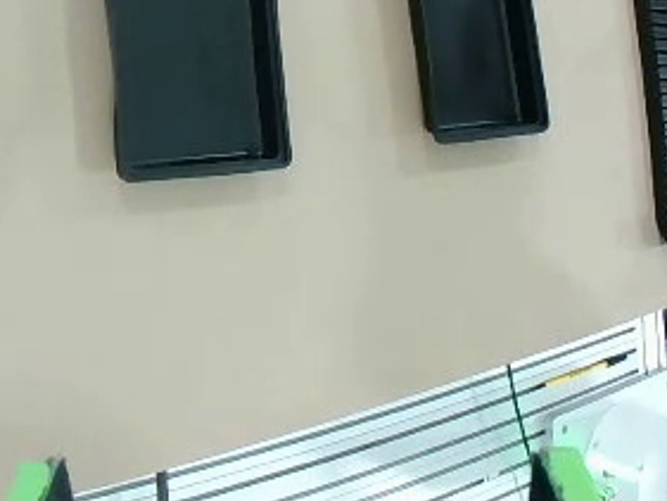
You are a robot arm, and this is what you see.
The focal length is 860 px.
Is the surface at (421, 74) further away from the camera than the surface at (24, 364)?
yes
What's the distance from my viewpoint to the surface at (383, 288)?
0.738 metres
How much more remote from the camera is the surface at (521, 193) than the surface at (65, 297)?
0.215 metres
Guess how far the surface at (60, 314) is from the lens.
0.598 metres
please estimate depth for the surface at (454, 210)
0.775 metres
